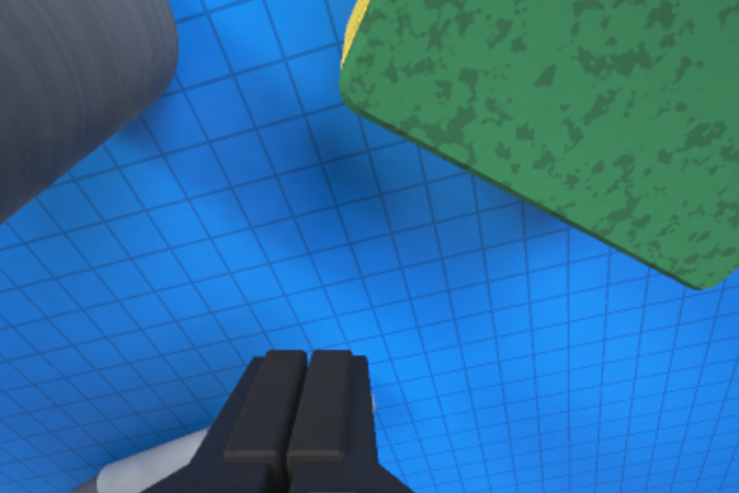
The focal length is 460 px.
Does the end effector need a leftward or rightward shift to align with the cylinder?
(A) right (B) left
B

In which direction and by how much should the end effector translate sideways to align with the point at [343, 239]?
0.4 cm right

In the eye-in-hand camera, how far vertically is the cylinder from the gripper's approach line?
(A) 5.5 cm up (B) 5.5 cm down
A

